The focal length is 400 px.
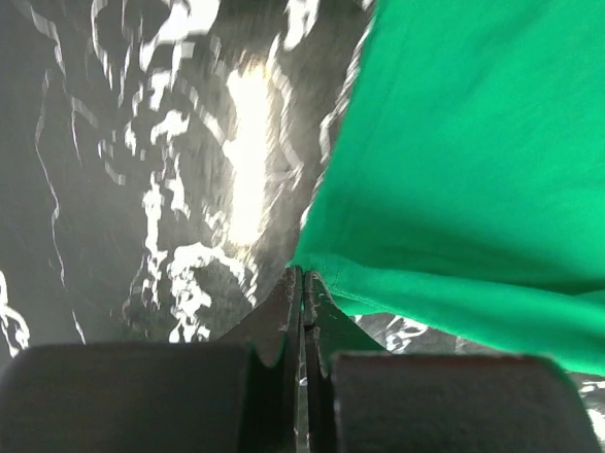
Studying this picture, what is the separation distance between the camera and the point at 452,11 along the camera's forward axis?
0.18m

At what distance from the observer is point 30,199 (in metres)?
0.24

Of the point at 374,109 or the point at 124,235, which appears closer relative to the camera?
the point at 374,109

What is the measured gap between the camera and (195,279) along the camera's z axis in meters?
0.25

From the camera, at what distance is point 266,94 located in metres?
0.20

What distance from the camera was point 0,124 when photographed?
222 mm

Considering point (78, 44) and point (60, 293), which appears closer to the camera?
point (78, 44)

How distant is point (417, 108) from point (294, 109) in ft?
0.20

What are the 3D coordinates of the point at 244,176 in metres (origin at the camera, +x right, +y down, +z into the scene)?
(-0.031, -0.027, 0.220)

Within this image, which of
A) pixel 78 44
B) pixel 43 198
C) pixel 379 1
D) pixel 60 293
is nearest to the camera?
pixel 379 1

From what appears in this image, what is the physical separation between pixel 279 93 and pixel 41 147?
0.455 feet

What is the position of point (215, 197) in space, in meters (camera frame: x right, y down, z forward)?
(-0.049, -0.017, 0.227)

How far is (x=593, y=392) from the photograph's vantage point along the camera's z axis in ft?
0.84

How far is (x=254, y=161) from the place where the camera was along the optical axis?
0.22 meters

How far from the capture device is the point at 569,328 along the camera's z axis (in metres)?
0.21

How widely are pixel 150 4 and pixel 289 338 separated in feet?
0.59

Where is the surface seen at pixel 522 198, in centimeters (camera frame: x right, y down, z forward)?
(11.4, -1.5, 20.6)

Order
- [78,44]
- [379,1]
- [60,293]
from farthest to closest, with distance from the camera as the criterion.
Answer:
[60,293]
[78,44]
[379,1]

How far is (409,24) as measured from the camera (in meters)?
0.18

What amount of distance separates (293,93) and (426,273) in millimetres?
120

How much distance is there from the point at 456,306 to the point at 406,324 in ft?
0.13

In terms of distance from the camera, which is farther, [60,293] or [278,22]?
[60,293]

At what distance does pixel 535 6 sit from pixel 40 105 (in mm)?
247
